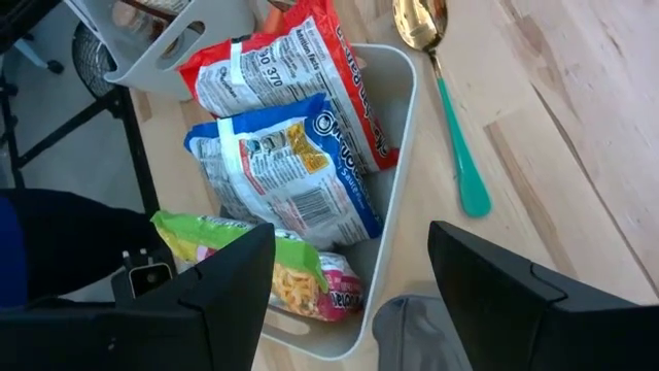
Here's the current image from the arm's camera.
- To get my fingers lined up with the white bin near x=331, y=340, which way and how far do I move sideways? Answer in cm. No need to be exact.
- 1 cm to the left
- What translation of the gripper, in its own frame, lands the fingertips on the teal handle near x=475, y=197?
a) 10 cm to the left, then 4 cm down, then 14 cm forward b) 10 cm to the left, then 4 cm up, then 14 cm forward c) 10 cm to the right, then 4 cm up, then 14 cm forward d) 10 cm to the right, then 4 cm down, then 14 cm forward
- d
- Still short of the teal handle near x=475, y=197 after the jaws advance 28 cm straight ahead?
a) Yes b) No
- b
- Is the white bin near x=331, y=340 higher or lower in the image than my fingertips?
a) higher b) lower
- b
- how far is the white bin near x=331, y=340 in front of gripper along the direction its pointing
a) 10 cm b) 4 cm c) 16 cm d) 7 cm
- d
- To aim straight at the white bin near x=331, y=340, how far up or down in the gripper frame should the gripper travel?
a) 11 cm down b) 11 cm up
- a
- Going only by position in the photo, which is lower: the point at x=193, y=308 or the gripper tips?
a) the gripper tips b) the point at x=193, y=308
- b
